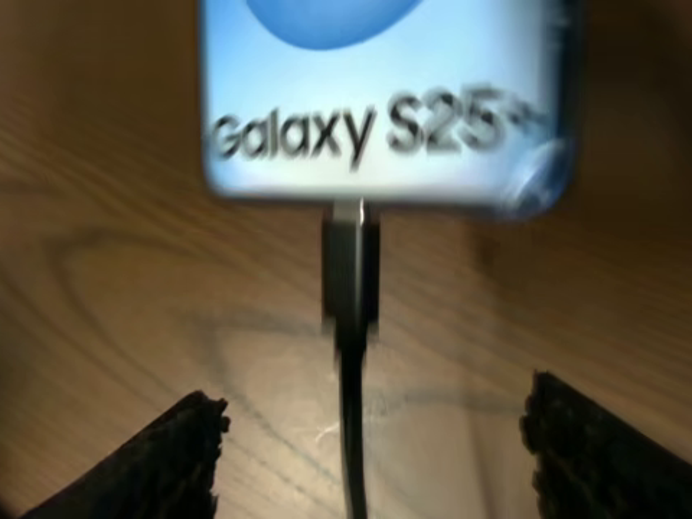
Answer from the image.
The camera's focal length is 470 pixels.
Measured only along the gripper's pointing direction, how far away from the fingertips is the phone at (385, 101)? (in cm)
1.8 centimetres

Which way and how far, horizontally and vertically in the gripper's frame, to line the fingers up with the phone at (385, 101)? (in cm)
right by 0.5 centimetres and up by 6.1 centimetres

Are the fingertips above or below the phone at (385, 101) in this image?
below

